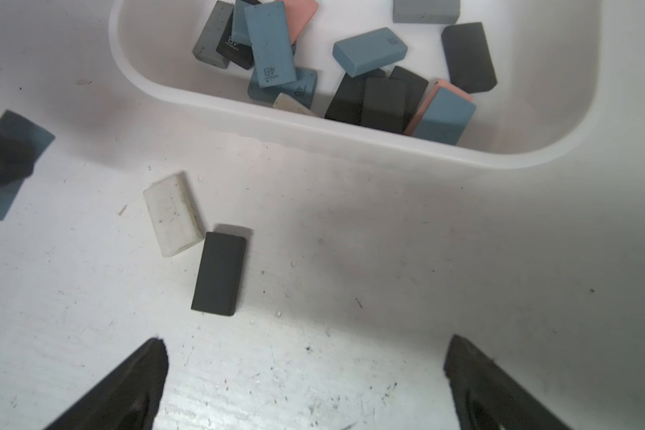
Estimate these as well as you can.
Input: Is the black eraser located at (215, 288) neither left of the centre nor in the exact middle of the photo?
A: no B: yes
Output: A
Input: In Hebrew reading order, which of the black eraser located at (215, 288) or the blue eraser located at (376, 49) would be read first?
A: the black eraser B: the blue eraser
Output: B
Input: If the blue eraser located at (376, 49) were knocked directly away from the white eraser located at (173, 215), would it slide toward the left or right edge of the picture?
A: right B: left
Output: A
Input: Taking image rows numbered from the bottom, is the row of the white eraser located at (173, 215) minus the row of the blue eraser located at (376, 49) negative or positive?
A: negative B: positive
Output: A
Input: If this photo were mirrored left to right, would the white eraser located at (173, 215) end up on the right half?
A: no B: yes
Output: B
